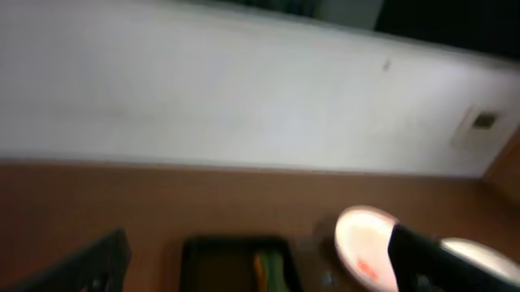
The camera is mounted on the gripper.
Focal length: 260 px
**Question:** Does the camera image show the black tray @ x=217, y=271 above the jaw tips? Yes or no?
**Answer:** No

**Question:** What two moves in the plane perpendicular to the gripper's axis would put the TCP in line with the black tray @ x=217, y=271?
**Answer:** Left by 7.5 cm, down by 31.7 cm

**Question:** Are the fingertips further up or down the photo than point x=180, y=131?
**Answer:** Down

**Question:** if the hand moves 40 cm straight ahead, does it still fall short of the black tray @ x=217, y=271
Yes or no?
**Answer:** No

